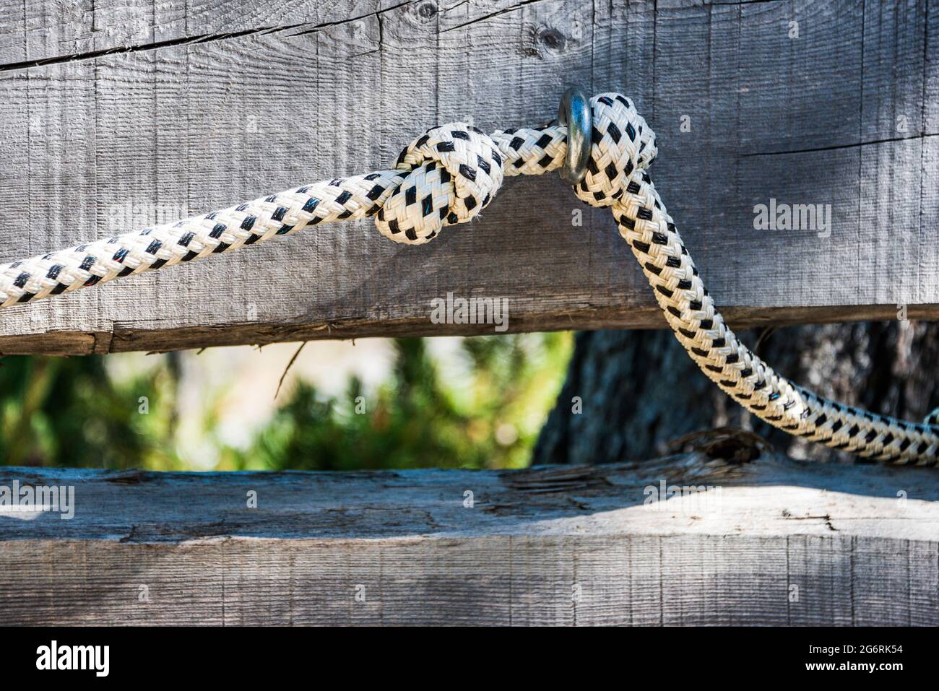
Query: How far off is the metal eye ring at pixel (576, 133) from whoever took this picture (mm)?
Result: 446 millimetres.
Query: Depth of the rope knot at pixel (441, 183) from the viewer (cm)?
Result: 44.3 centimetres.
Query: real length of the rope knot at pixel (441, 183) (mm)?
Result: 49 millimetres.
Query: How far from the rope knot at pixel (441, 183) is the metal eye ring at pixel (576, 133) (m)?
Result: 0.049 metres.
